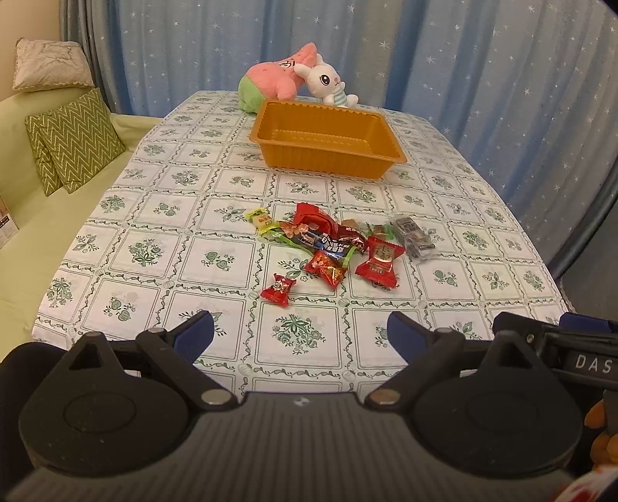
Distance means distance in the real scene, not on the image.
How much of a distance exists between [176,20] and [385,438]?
1347 mm

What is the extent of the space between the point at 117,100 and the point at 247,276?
4.608 ft

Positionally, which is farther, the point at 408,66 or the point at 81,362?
the point at 408,66

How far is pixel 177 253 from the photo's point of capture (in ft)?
1.128

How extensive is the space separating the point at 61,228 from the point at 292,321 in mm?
969

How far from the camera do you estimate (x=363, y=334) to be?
29.5 centimetres

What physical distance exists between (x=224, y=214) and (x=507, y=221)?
55.3cm

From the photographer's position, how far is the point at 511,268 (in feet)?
1.292

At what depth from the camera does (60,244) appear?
0.709m

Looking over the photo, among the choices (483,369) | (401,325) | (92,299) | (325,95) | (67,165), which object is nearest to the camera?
(483,369)

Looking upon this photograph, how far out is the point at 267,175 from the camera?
490 mm

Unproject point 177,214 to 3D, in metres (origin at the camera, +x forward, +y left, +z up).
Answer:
(0.394, 0.181, 0.045)

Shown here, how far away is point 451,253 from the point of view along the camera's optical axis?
1.324ft

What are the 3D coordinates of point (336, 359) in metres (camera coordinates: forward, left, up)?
(0.272, -0.035, -0.116)

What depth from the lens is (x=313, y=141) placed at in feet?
1.962

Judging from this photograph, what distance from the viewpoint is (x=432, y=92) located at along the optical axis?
0.853m

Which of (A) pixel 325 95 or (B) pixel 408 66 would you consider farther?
(B) pixel 408 66

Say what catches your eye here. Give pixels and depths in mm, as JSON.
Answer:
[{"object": "small red candy", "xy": [278, 290], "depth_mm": 308}, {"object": "table", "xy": [128, 216], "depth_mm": 377}, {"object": "pink plush", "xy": [276, 77], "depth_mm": 615}, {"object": "orange tray", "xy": [328, 160], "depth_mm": 482}]
